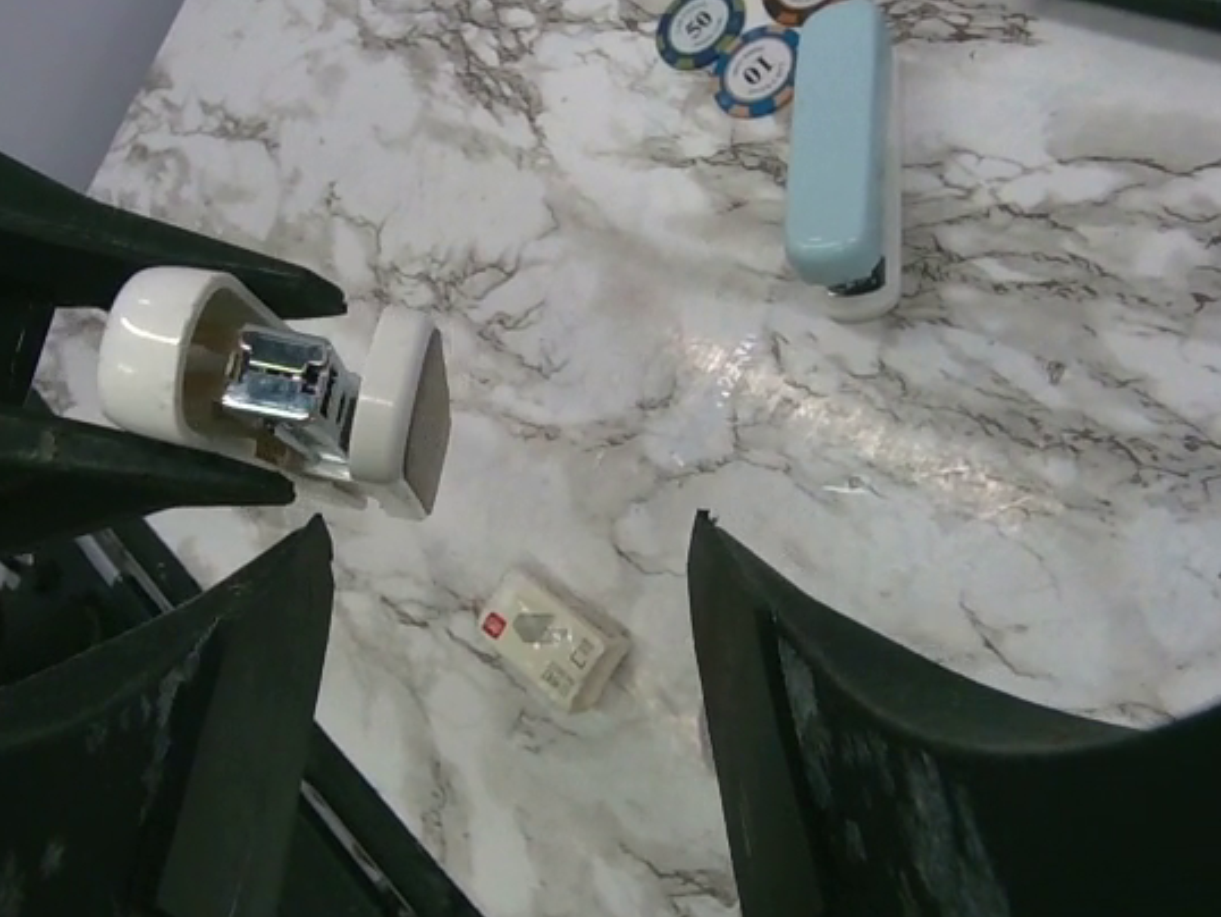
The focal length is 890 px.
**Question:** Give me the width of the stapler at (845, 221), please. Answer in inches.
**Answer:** Roughly 1.4 inches.

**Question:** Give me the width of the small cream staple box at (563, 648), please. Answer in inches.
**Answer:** Roughly 1.3 inches.

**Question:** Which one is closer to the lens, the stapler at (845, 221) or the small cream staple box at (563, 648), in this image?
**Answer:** the stapler

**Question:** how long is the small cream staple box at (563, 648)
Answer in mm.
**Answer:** 56 millimetres end to end.

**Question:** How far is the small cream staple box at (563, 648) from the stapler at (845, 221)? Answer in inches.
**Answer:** Close to 7.0 inches.

